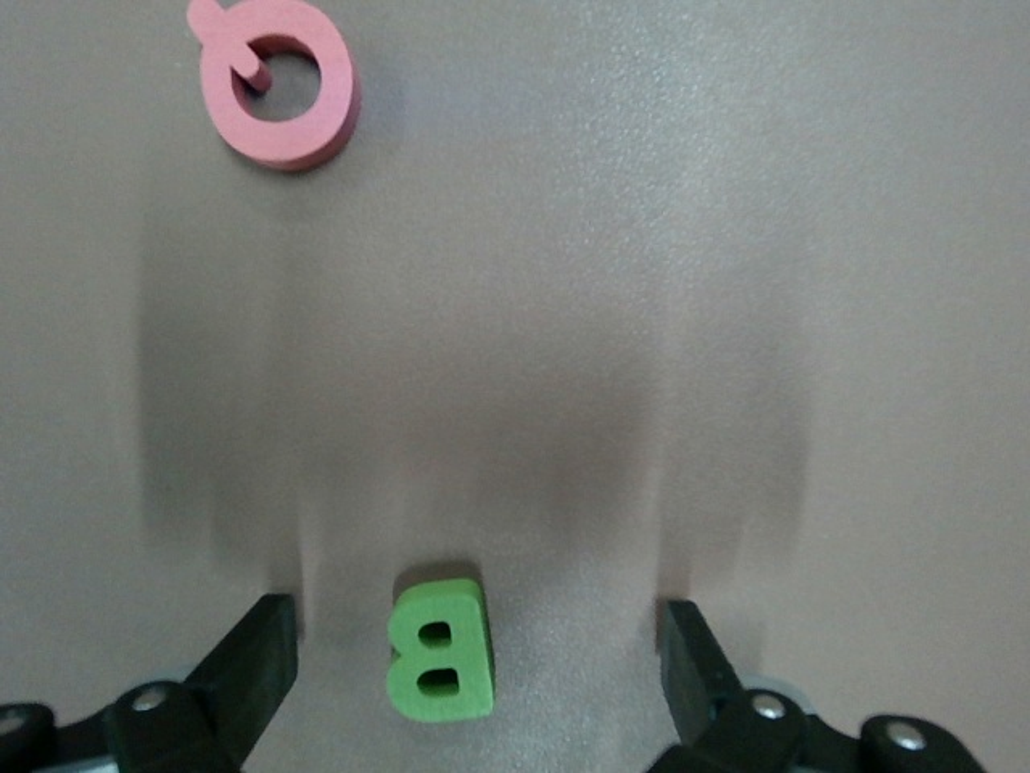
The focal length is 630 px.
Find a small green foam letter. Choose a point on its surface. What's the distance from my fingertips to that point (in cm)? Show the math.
Where the fingertips would meet: at (480, 629), depth ≈ 16.4 cm
Small green foam letter: at (441, 672), depth ≈ 15.0 cm
Ahead = object depth - fingertip depth = 15.0 - 16.4 = -1.4 cm
Right of the fingertips ≈ -0.9 cm
Down from the fingertips ≈ 0.5 cm
Straight-line distance = sqrt(ahead^2 + right^2 + down^2) = sqrt((-1.4)^2 + (-0.9)^2 + 0.5^2) = 1.7 cm
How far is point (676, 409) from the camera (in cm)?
14.3
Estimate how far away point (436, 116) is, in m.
0.135
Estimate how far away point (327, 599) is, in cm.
15.1
